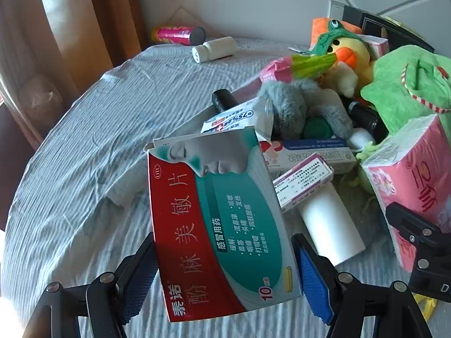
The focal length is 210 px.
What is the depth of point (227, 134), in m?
0.135
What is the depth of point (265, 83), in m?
0.265
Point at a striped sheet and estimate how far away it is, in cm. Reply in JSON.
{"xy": [97, 186], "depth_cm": 27.2}
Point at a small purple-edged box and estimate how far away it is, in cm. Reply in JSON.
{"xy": [304, 183], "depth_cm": 18.8}
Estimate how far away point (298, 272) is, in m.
0.096
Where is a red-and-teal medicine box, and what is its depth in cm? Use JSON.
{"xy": [221, 220], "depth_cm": 11.0}
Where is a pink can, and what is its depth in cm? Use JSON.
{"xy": [177, 34], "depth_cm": 53.2}
